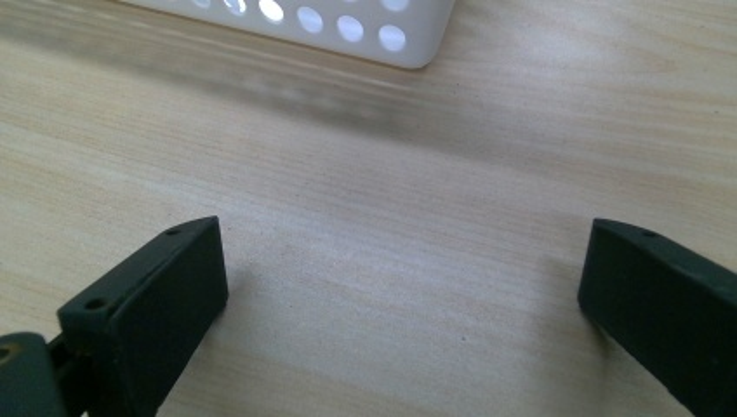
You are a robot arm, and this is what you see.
What depth would a depth sensor at the camera report for point (186,320)? Reply in plain English.
The z-distance from the camera to point (186,320) is 3.0 inches.
Using depth, how far is point (186,320) from point (332,384)? Reply in plain English.
The straight-line distance between point (186,320) and point (332,384) is 1.9 inches.
Does point (390,18) lie beyond 8 inches of the camera? (Y/N)
N
